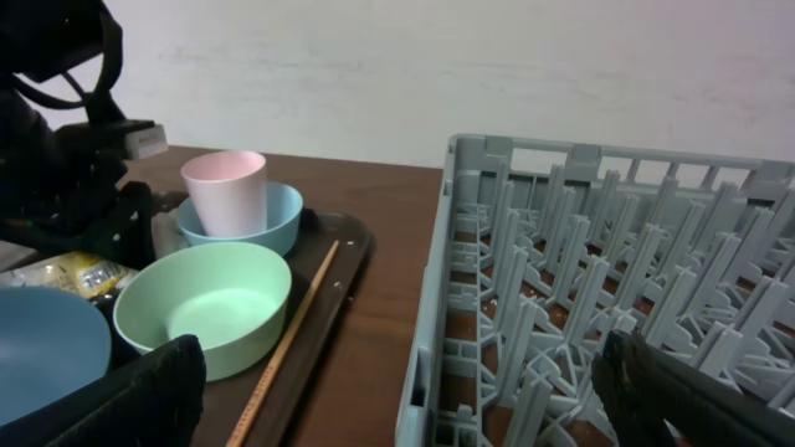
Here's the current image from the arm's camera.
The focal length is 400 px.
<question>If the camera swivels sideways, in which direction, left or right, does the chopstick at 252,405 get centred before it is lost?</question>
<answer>left</answer>
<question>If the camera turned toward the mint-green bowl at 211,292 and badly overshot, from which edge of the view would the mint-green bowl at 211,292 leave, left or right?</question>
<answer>right</answer>
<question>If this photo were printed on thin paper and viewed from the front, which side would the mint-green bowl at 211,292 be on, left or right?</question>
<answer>left</answer>
